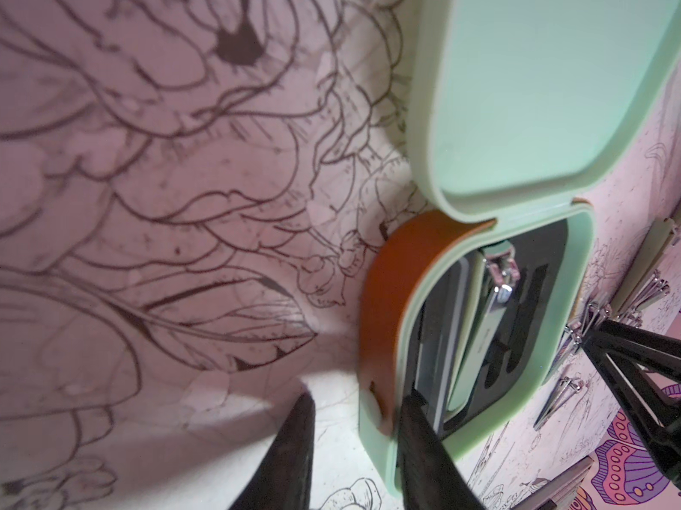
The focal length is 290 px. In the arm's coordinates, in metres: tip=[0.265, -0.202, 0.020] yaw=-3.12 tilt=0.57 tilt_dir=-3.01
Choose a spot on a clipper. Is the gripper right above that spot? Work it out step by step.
Clipper: at (494, 307)
Going straight down, the gripper lands at: (356, 411)
Gap right in the image ≈ 0.051 m
Gap up in the image ≈ 0.026 m
Image right, in the arm's axes = (cos(yaw), sin(yaw)) = (cos(-3.12), sin(-3.12)) = (-1.000, -0.022)
Image up, in the arm's axes = (-sin(yaw), cos(yaw)) = (0.022, -1.000)
Move = gap right · image right + gap up · image up = 0.051 · (-1.000, -0.022) + 0.026 · (0.022, -1.000) = (-0.050, -0.027) m
Goal = tip + move = (0.265, -0.202) + (-0.050, -0.027) = (0.215, -0.229) m
Length of the move = √((-0.050)² + (-0.027)²) = 0.057 m
Lined up (within 0.02 m)? 0.057 ≥ 0.02, so no
